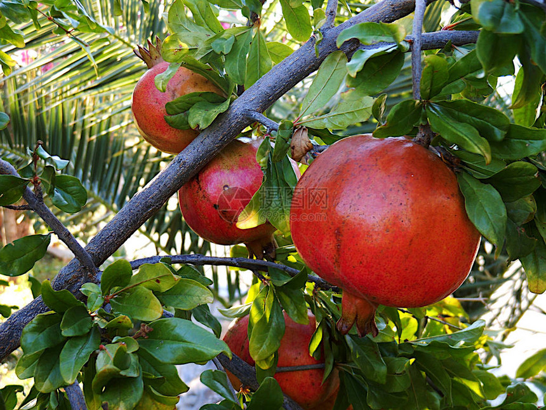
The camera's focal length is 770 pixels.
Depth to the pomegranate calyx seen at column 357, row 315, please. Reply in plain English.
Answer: Close to 44.1 cm.
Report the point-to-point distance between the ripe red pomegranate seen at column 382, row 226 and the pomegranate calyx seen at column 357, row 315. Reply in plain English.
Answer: Roughly 7.5 cm.
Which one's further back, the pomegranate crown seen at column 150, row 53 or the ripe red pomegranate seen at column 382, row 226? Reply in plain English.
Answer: The pomegranate crown is the farther one.
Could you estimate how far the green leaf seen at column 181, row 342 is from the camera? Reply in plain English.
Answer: Approximately 40.3 cm.
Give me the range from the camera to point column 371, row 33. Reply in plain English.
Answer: Roughly 38.2 cm.
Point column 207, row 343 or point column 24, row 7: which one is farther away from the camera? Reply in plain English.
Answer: Point column 24, row 7, I'd say.
